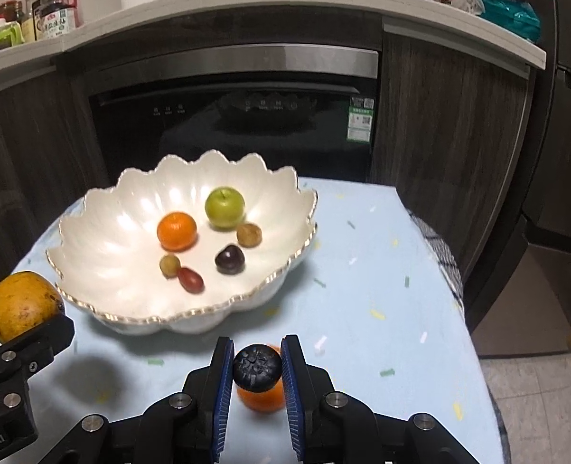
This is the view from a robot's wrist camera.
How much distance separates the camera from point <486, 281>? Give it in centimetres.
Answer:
around 58.7 centimetres
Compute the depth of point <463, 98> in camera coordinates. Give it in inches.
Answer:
around 16.9 inches
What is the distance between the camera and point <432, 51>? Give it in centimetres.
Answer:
around 39.0 centimetres
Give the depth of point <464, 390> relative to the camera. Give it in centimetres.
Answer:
around 18.3 centimetres
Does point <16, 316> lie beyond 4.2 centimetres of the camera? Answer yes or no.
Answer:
yes
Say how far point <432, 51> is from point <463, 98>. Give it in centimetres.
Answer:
around 10.3 centimetres
